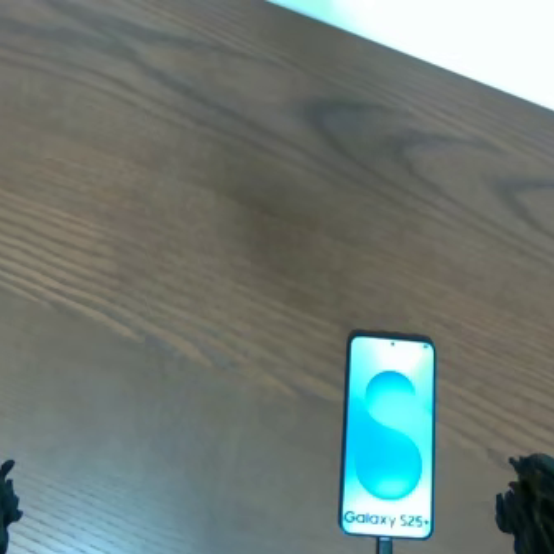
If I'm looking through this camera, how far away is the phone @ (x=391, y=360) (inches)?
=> 17.6in.
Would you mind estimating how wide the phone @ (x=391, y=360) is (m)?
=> That'd be about 0.075m.
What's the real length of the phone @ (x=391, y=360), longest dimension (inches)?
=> Roughly 6.3in.
